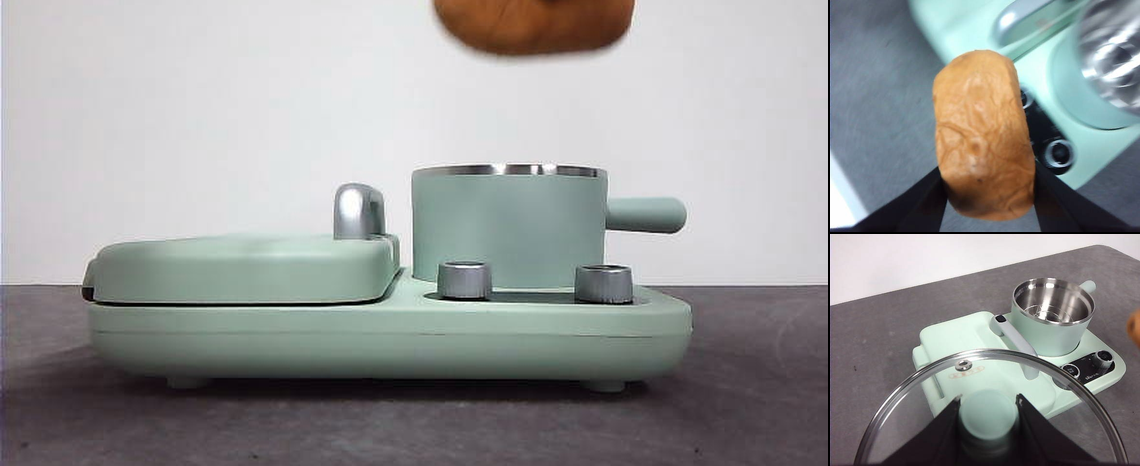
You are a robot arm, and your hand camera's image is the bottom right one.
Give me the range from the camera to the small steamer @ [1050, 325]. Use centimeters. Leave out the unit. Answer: 37.8
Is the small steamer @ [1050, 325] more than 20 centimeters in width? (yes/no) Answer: no
